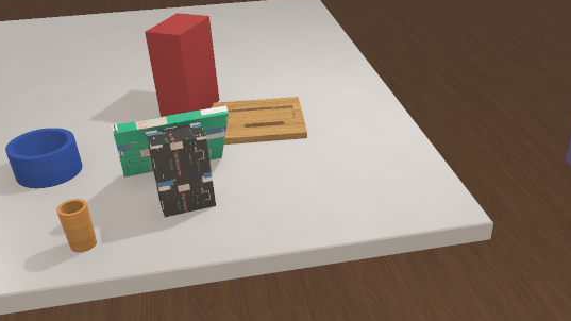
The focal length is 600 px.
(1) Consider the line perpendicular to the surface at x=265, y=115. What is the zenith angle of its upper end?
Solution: 4 deg
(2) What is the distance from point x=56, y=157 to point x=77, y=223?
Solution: 18.1 cm
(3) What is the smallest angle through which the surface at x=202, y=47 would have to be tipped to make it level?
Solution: 90 deg
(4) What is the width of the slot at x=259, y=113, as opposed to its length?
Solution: 4.9 cm
